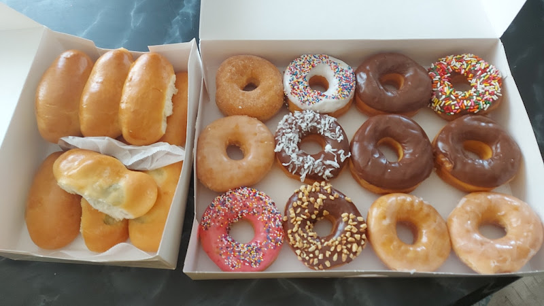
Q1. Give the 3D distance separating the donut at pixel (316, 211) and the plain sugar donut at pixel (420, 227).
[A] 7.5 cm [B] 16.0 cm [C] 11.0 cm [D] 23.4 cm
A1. C

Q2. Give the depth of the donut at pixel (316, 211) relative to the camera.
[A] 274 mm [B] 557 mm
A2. B

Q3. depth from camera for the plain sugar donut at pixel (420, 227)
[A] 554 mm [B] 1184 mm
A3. A

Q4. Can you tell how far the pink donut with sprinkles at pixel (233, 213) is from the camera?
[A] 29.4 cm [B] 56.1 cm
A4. B

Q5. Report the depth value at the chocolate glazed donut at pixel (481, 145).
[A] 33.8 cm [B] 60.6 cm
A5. B

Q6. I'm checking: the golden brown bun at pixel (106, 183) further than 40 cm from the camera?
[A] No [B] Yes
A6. B

